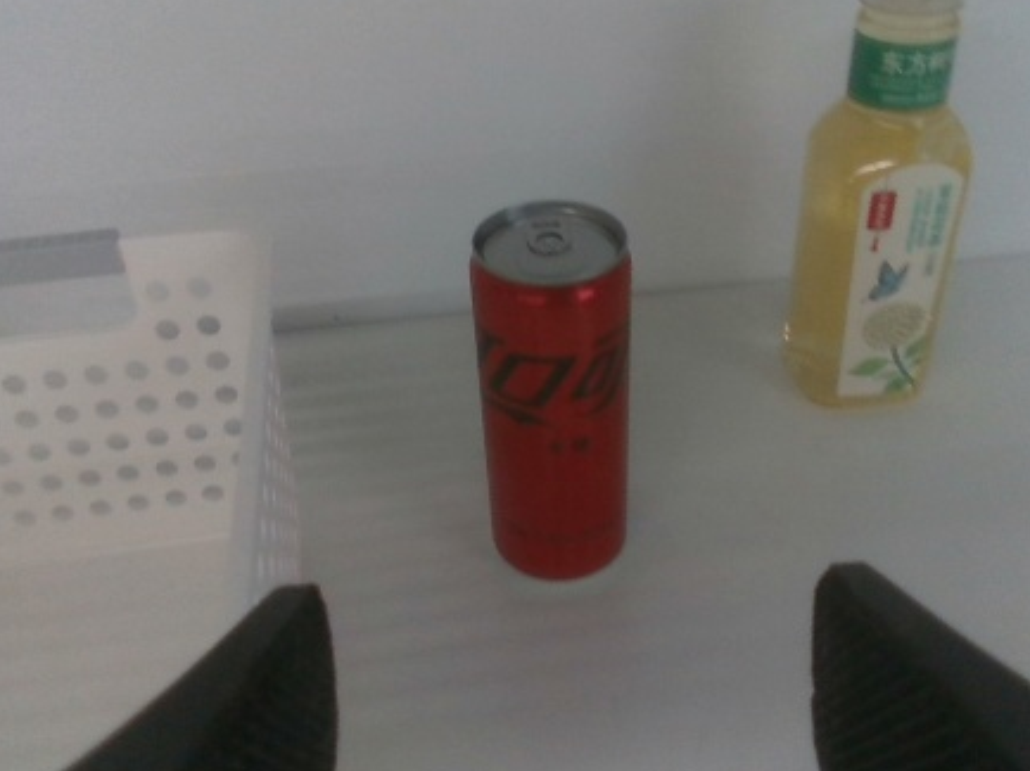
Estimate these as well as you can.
Would a 10 centimetres slot accommodate the red soda can widthwise? (yes/no)
yes

Tell me how long the red soda can is, end to end. Measure in centimeters.
roughly 14.5 centimetres

How much is the distance from the red soda can @ (551, 394) to the dustbin @ (70, 402) in centimeters?
roughly 19.0 centimetres

